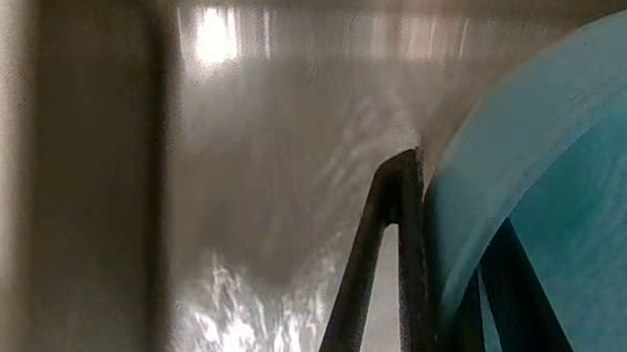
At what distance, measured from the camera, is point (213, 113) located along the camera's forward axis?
0.430m

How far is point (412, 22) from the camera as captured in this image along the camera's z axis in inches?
17.30

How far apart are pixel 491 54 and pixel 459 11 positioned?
1.63 inches

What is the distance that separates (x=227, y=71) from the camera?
17.01 inches

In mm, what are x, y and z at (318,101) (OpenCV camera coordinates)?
(4, -52, 435)

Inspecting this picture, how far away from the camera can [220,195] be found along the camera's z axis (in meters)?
0.424

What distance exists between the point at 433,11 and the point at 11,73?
0.956 ft

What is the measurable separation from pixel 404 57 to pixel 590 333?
0.318 metres

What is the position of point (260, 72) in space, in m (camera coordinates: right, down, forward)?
(-0.036, -0.072, 0.433)

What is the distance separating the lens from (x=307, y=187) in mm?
429

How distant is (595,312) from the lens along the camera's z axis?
0.488 ft

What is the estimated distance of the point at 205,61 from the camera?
1.418ft

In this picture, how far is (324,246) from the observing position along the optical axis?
1.393ft

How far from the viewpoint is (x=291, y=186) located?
0.428m

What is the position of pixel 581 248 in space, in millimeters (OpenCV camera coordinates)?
(66, 18, 147)

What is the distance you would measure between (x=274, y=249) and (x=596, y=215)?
0.298 m

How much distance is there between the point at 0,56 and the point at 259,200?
0.724 ft
